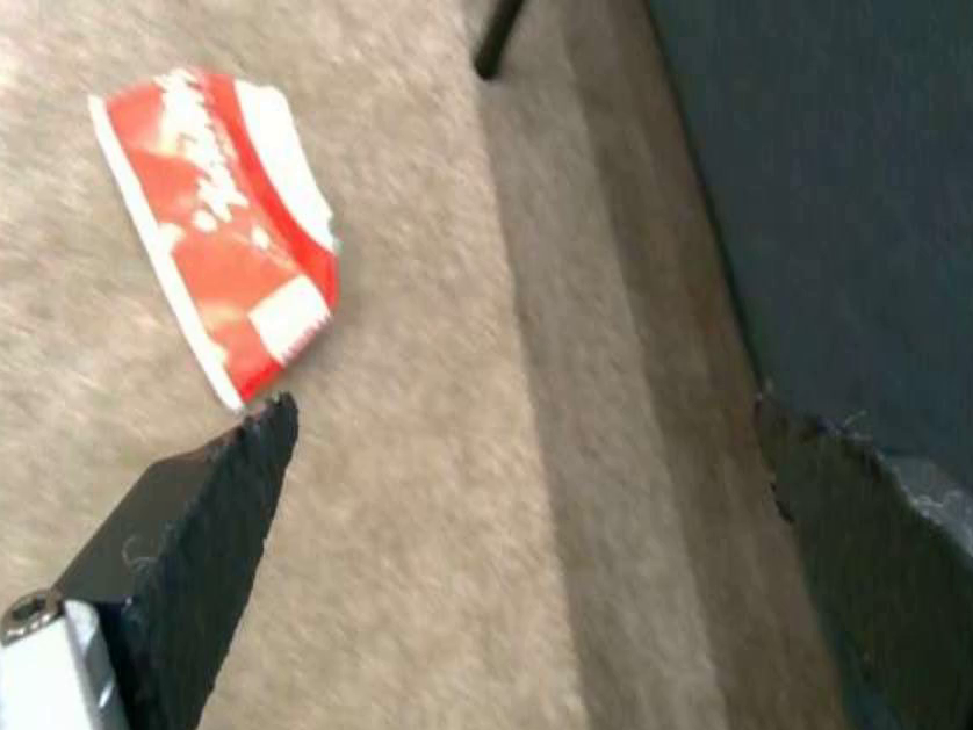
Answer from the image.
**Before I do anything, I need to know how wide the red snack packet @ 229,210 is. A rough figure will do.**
10cm

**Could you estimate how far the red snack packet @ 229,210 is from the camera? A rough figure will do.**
34cm

